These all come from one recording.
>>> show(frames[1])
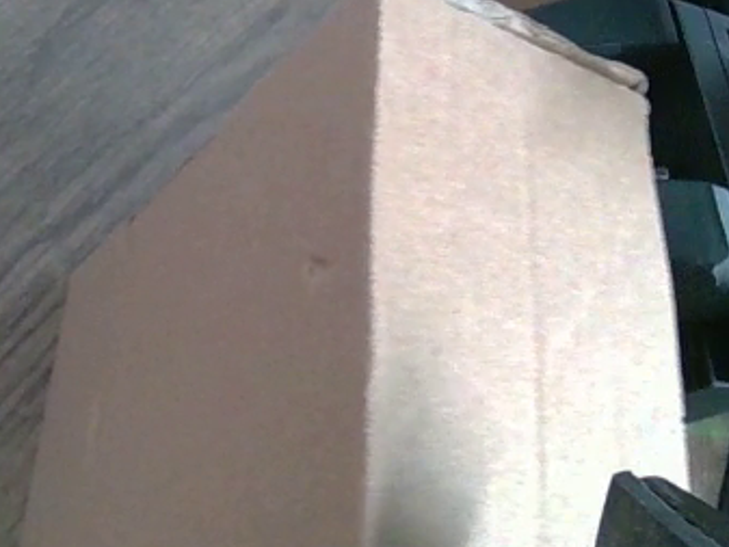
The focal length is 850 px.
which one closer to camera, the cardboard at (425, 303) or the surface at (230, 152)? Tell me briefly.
Closer: the cardboard at (425, 303)
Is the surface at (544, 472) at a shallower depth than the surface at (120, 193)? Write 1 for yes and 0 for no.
1
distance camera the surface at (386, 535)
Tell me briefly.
10.8 cm, roughly.
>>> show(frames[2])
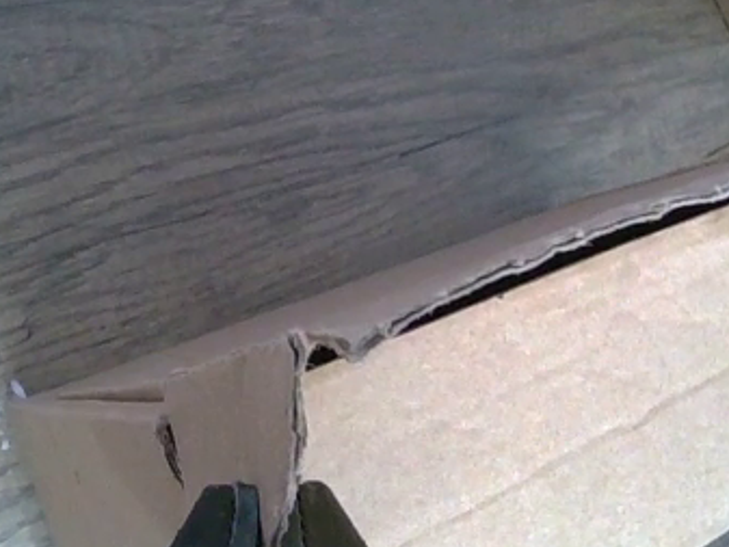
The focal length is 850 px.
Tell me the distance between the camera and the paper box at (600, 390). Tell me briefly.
It's roughly 15.9 cm from the lens.
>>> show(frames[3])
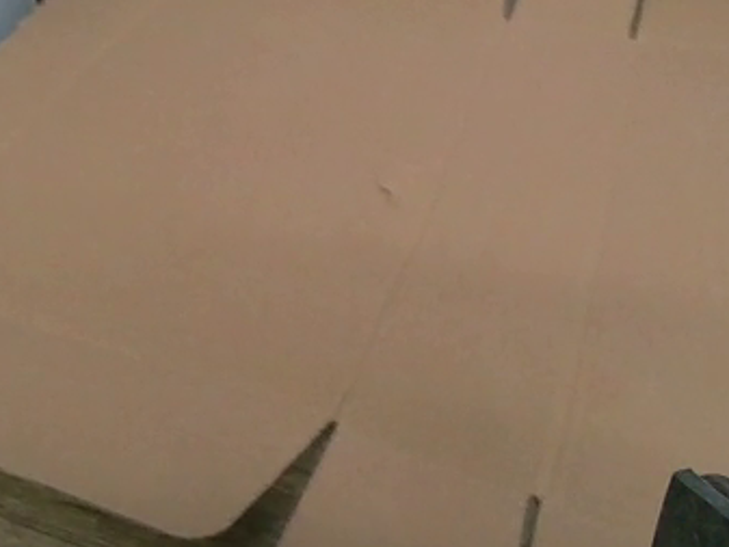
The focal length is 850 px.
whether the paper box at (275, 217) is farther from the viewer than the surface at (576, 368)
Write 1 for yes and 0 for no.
1
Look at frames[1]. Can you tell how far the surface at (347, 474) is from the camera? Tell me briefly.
Looks like 11.3 cm.
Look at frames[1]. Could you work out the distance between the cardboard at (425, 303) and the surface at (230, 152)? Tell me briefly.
Around 7.2 cm, point to point.
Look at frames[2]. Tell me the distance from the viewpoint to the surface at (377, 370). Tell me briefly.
14.0 cm from the camera.
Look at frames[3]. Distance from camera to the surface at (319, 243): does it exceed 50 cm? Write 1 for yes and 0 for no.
0
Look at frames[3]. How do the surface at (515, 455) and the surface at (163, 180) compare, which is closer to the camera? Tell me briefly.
the surface at (515, 455)
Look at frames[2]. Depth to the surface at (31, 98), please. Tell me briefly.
Roughly 30.3 cm.
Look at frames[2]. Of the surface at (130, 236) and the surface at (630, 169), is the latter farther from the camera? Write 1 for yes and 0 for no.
1
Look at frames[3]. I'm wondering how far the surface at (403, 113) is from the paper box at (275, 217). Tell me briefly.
It's about 8.5 cm.
